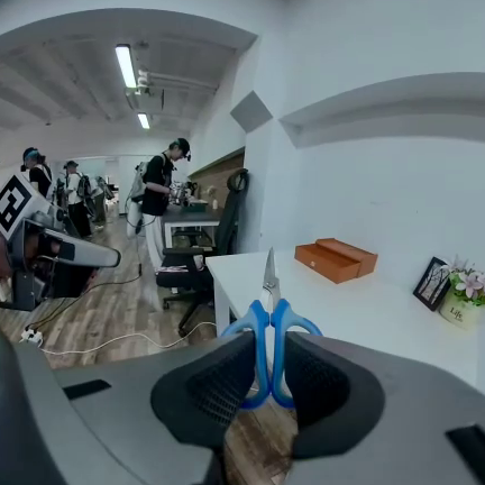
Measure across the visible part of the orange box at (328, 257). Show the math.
Real size ≈ 35.8 cm
Edges: (296, 246), (369, 273)
Size in pixels = √((369 − 296)² + (273 − 246)²) = 78 px
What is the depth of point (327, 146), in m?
0.927
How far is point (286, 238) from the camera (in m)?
1.330
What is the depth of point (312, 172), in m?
1.052
